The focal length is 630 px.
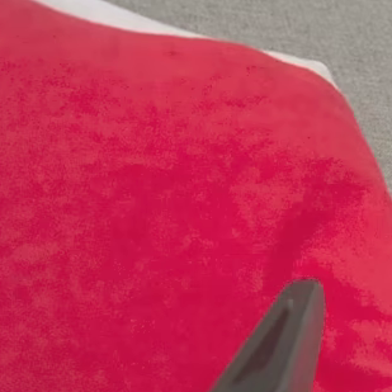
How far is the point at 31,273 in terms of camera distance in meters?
0.16

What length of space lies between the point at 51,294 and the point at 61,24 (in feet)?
0.33

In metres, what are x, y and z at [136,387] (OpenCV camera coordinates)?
(-0.012, 0.040, 0.143)

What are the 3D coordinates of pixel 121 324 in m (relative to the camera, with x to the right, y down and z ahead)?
(-0.016, 0.029, 0.154)

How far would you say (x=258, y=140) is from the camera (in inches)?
7.62

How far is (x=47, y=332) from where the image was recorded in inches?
6.02

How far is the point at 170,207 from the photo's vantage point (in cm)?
17.9

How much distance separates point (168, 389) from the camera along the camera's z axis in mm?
142

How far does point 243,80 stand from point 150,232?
6.5 cm

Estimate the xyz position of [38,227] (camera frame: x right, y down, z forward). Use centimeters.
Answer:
(-3.5, 0.8, 17.3)

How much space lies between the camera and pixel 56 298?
159mm

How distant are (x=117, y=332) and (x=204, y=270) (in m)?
0.03

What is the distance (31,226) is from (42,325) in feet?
0.09

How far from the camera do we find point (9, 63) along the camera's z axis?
0.701ft

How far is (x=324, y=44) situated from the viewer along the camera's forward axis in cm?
24.6

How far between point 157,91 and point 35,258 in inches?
2.64

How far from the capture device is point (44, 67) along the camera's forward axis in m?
0.21
